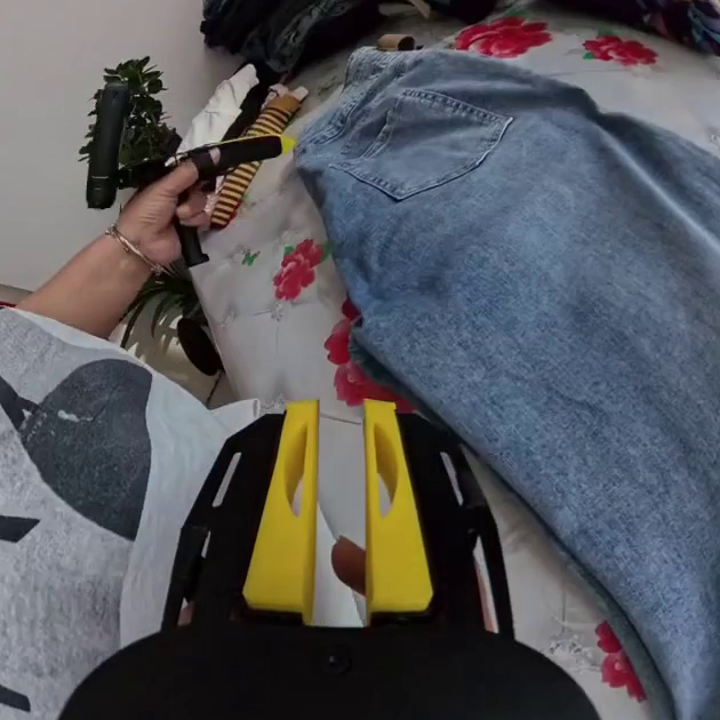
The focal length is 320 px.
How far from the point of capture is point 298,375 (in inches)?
12.10

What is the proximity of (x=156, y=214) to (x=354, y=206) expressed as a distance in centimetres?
21.1

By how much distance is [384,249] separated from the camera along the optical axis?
0.24 meters

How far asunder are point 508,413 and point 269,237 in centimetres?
41.9

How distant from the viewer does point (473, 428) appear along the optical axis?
6.31 inches

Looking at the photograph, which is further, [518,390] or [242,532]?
[518,390]

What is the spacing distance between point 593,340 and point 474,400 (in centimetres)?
7.3

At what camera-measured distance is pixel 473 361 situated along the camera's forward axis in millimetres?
174

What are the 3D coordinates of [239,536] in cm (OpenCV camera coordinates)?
(-2.8, 4.1, 6.4)

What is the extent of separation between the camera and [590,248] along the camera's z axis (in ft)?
0.52

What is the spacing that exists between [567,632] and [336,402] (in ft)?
0.76

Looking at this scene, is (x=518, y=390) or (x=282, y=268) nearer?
(x=518, y=390)

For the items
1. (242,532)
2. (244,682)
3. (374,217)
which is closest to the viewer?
(244,682)

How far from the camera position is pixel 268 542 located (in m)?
0.06

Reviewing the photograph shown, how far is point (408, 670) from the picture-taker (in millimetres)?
36

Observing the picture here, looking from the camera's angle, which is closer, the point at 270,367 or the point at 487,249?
the point at 487,249

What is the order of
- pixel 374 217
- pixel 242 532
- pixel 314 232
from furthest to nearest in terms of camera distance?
pixel 314 232 → pixel 374 217 → pixel 242 532

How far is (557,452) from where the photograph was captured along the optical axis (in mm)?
139

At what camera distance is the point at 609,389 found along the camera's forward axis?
0.446 ft

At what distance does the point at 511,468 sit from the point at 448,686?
127 millimetres

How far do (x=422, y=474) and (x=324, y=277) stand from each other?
0.29 metres

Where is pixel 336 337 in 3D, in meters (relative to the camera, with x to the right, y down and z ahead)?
(-0.021, -0.021, 0.295)

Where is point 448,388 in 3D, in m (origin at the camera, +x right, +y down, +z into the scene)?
(0.049, 0.014, 0.174)
